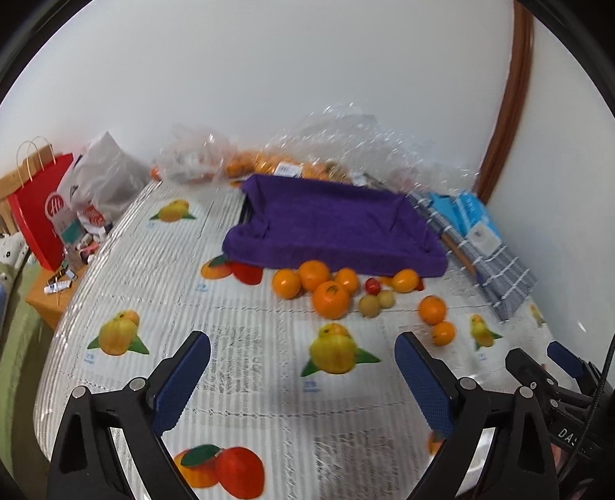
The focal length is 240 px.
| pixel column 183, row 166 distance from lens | 36.7 centimeters. |
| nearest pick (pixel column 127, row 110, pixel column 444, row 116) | Pixel column 127, row 110. |
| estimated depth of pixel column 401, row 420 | 17.8 centimeters. |
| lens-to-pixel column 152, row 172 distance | 43.5 centimeters. |
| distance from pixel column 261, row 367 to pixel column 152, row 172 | 48.2 centimeters. |
